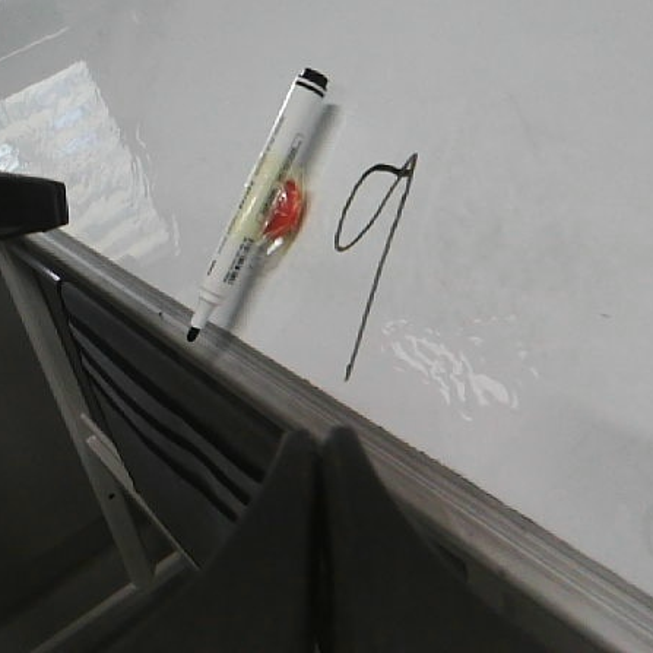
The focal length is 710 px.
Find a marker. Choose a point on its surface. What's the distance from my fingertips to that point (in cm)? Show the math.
Where the fingertips would meet: pixel (321, 481), depth ~ 11.7 cm
Marker: pixel (300, 113), depth ~ 32.9 cm
Ahead = object depth - fingertip depth = 32.9 - 11.7 = 21.2 cm
Right of the fingertips ~ -0.8 cm
Down from the fingertips ~ -11.2 cm
Distance = sqrt(ahead**2 + right**2 + down**2) = sqrt(21.2**2 + (-0.8)**2 + (-11.2)**2) = 24.0 cm
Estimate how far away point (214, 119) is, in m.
0.418
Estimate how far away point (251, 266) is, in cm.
35.9
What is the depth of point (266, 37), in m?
0.398
